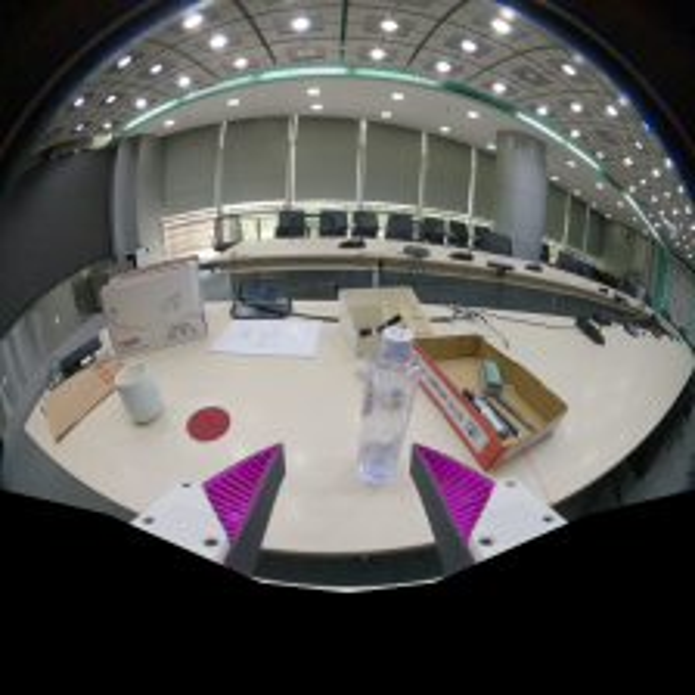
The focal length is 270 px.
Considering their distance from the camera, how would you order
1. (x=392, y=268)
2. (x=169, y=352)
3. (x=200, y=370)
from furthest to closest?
(x=392, y=268)
(x=169, y=352)
(x=200, y=370)

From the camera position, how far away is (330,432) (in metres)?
0.453

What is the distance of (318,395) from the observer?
0.538 m

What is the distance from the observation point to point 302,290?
2.383 metres

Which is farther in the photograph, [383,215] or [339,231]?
[383,215]

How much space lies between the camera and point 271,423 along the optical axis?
462mm

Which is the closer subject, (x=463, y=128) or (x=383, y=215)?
(x=463, y=128)

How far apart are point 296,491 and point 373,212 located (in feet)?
17.119

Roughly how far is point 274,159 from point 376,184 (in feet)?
6.939

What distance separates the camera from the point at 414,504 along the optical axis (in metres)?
0.330

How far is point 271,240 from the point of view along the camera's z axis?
8.336ft

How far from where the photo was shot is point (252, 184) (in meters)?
4.272

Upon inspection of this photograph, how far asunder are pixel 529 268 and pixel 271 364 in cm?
262.5

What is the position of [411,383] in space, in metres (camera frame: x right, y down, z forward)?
(0.063, 0.038, 0.270)

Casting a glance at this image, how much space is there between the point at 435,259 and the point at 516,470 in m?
1.903

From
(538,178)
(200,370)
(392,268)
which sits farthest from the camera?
(538,178)

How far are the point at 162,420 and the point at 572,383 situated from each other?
104.3 centimetres

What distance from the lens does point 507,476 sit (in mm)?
358

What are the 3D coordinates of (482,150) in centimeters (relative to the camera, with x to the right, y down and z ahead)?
(318.2, -467.0, 453.9)

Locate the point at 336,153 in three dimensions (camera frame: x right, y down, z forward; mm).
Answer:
(-244, -3755, 4303)

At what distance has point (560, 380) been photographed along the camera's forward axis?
0.603 metres

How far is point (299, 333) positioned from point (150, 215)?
16.168 feet

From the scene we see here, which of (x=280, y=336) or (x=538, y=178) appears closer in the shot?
(x=280, y=336)
